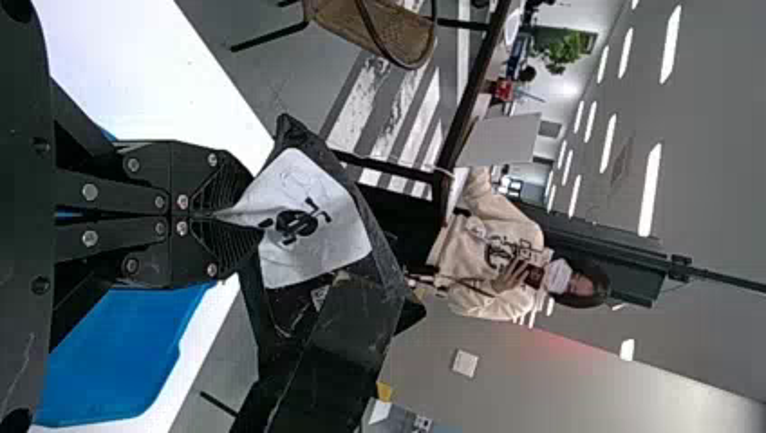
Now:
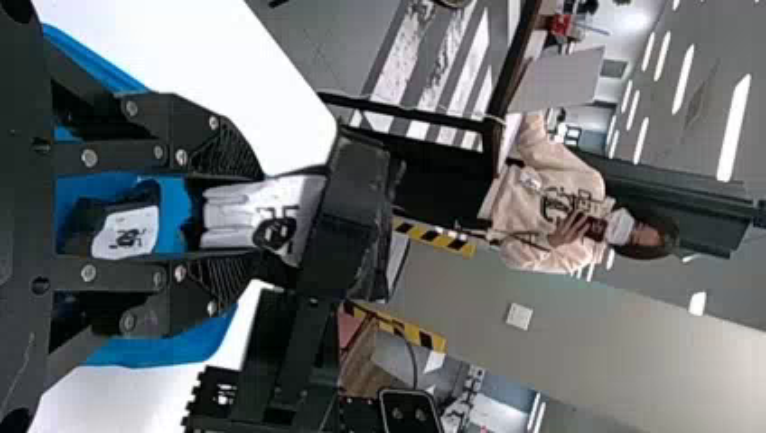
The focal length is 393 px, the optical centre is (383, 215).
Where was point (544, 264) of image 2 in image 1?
[488, 310]
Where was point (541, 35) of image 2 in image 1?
[485, 98]
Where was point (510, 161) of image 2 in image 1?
[457, 211]
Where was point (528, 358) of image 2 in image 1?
[473, 406]
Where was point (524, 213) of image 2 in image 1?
[469, 260]
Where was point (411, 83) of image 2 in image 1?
[365, 132]
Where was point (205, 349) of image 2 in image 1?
[137, 401]
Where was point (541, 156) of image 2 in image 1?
[485, 207]
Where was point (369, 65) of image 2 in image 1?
[326, 112]
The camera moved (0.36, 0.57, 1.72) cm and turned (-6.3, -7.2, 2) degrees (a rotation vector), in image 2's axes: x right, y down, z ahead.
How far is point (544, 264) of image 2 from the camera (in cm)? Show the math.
In image 1: (488, 310)
Lens distortion: small
Corrected for the turn = (488, 310) rotated by (6.3, 7.2, -2) degrees = (543, 264)
Shift in x = 543 - 544 = -1 px, too small to triangulate
Estimated depth ≈ 151.4 cm
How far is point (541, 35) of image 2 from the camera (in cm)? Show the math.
In image 1: (485, 98)
Lens distortion: small
Corrected for the turn = (485, 98) rotated by (6.3, 7.2, -2) degrees = (540, 38)
Shift in y = 38 - 35 = 3 px, too small to triangulate
Estimated depth ≈ 153.2 cm
